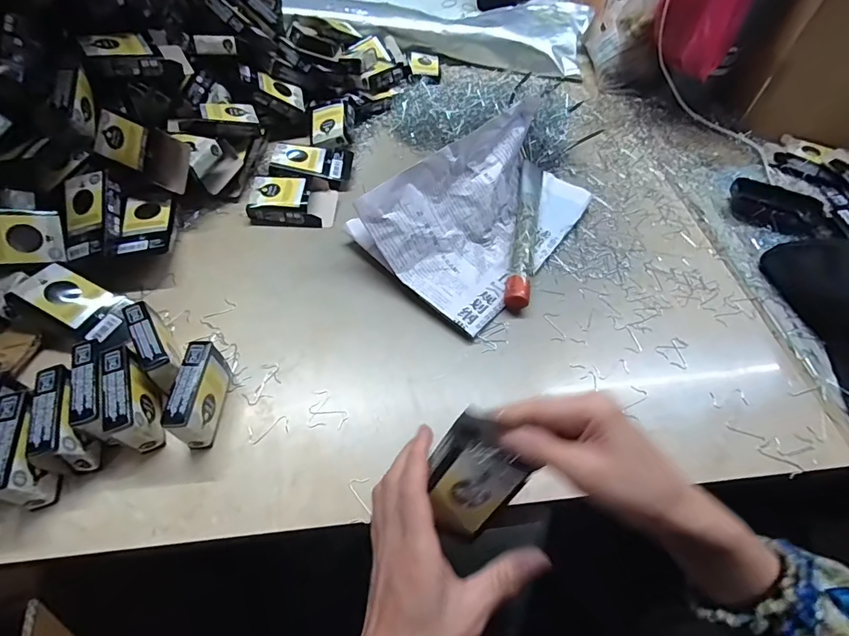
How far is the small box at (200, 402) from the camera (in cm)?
36.5
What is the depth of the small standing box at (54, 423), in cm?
34.5
